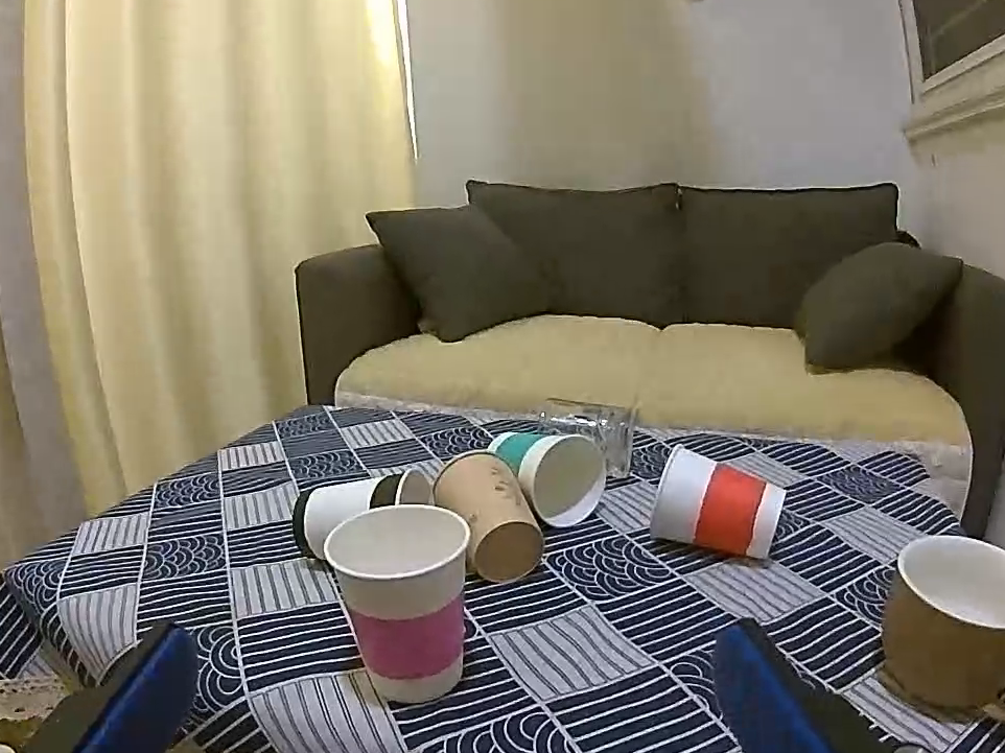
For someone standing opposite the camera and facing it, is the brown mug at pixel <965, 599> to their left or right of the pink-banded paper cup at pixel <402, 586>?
left
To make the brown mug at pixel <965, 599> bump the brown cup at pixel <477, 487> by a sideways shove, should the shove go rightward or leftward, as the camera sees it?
leftward
